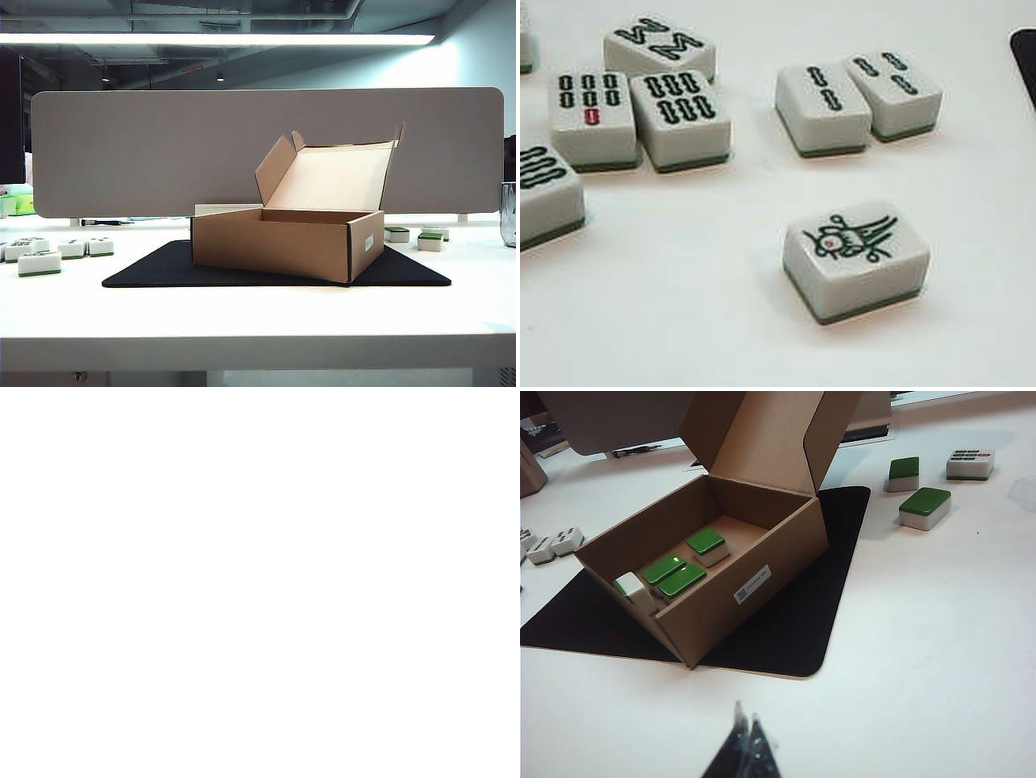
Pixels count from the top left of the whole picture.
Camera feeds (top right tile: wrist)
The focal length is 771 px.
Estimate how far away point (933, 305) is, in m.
0.28
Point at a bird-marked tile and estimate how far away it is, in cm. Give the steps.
Pixel: (854, 258)
Opposite edges: (790, 279), (920, 240)
Apparent size = sqrt((920 - 790)^2 + (279 - 240)^2) = 136 px
Physical size ≈ 4.8 cm
Depth = focal length * physical size / apparent size = 771 * 4.8 / 136 = 27.2 cm
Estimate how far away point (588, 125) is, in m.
0.31
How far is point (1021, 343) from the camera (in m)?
0.27
